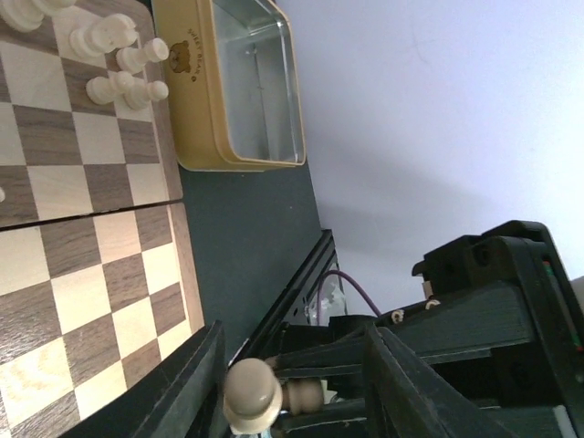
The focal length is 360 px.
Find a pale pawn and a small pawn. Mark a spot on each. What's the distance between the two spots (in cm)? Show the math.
Pale pawn: pixel (23, 15), depth ≈ 16.9 cm
Small pawn: pixel (132, 59), depth ≈ 22.8 cm
Difference across the image ≈ 2.6 cm
Depth difference = 22.8 − 16.9 = 5.9 cm
Straight-line distance = √(difference across the image² + depth difference²) = √(2.6² + 5.9²) = 6.4 cm
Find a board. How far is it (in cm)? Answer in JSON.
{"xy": [78, 157], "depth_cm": 19.9}
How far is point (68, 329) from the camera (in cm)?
18.7
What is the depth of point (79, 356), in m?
0.191
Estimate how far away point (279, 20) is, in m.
0.433
